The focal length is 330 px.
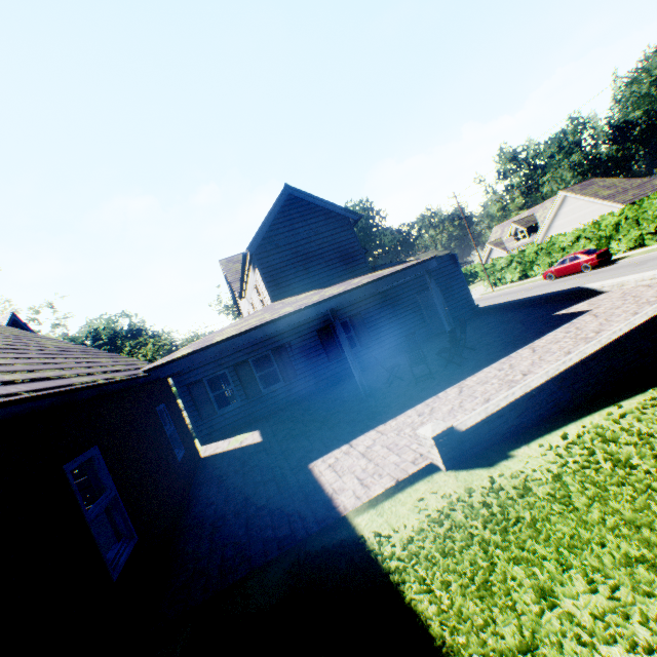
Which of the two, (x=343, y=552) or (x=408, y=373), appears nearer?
(x=343, y=552)

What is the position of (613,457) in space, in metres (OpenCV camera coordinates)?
(3.59, 1.63, 4.14)

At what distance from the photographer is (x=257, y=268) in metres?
14.8

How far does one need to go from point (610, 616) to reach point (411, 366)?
755cm

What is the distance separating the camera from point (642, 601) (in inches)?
100

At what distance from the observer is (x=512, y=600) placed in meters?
2.93

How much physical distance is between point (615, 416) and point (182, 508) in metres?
8.82

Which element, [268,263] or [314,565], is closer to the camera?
[314,565]

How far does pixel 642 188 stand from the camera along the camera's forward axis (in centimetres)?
3581

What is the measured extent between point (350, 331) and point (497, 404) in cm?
1062

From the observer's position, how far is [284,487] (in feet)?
22.1

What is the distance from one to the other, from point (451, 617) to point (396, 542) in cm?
119

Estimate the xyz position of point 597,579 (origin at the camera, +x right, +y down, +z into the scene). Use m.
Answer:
(2.32, 2.16, 2.83)

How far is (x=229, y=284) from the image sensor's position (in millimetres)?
31172

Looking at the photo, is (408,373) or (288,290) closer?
(408,373)

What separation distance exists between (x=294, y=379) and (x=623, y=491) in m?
12.3

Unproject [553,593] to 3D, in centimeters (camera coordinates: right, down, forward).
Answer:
(194, 229, 283)

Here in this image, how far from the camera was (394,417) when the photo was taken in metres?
8.05

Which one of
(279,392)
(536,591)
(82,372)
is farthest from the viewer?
(279,392)

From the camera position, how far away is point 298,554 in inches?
177

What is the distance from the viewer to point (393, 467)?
5746 mm

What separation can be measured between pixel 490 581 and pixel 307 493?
3562 mm

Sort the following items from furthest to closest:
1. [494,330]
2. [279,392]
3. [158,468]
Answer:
[279,392] > [494,330] > [158,468]
